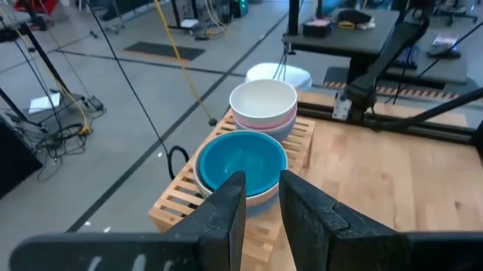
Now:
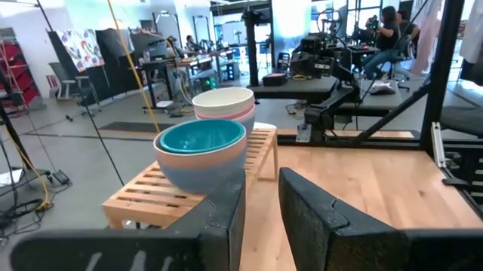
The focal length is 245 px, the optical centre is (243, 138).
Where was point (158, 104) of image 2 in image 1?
[182, 23]
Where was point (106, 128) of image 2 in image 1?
[131, 49]
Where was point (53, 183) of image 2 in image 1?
[90, 108]
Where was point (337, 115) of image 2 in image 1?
[383, 81]
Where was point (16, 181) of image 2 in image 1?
[56, 105]
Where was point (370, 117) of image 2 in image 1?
[422, 87]
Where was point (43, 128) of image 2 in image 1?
[69, 45]
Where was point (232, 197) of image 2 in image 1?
on the gripper
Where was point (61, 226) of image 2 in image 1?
[102, 151]
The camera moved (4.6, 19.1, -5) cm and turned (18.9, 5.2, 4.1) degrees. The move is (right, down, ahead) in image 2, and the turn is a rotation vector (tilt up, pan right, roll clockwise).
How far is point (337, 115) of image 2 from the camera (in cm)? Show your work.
Match in image 1: (383, 81)
Lens distortion: small
With the camera's turn undone = (383, 81) rotated by (-18.9, -5.2, -4.1) degrees = (350, 155)
Parallax in y = 155 − 115 = 40 px
Pixels from centre = 155 − 138 = 17 px
Depth = (focal length × move down − pixels from centre × move ahead) ÷ parallax = (245 × 19.1 − 17 × (-5)) ÷ 40 = (4679.5 − (-85)) ÷ 40 = 4764.5 ÷ 40 = 119.1 cm
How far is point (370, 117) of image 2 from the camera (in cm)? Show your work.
Match in image 1: (422, 87)
Lens distortion: small
With the camera's turn undone = (422, 87) rotated by (-18.9, -5.2, -4.1) degrees = (386, 158)
Parallax in y = 158 − 117 = 41 px
Pixels from centre = 158 − 138 = 20 px
Depth = (focal length × move down − pixels from centre × move ahead) ÷ parallax = (245 × 19.1 − 20 × (-5)) ÷ 41 = (4679.5 − (-100)) ÷ 41 = 4779.5 ÷ 41 = 116.6 cm
